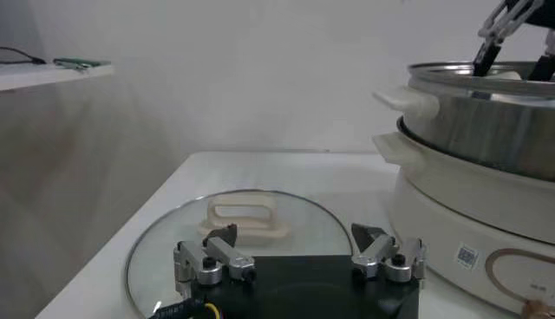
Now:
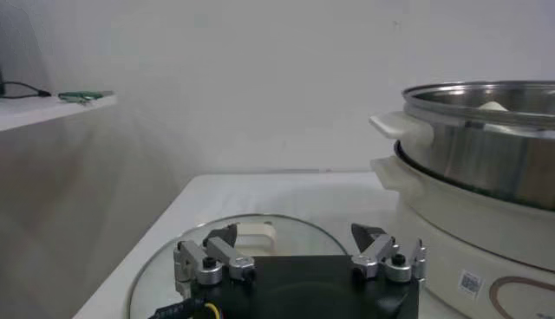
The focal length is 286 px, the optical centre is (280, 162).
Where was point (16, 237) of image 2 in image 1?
[12, 209]
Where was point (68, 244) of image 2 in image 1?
[65, 216]
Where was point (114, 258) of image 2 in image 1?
[111, 232]
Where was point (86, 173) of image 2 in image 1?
[83, 146]
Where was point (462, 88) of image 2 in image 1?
[468, 68]
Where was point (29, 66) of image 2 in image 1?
[22, 32]
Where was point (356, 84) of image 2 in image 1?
[360, 62]
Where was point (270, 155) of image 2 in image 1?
[269, 133]
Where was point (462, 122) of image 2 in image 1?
[469, 93]
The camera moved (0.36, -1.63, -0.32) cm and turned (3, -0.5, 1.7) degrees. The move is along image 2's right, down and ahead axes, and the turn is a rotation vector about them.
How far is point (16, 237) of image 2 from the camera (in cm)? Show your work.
Match in image 1: (12, 209)
Lens distortion: small
Without the rotation = (12, 209) rotated by (-3, 0.5, -1.7) degrees = (16, 232)
Shift in y = 232 - 237 = -5 px, too small to triangulate
Depth by eye ≈ 80.2 cm
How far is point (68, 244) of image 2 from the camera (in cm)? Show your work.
Match in image 1: (65, 216)
Lens distortion: small
Without the rotation = (65, 216) rotated by (-3, 0.5, -1.7) degrees = (68, 238)
Shift in y = 238 - 244 = -6 px, too small to triangulate
Depth by eye ≈ 80.2 cm
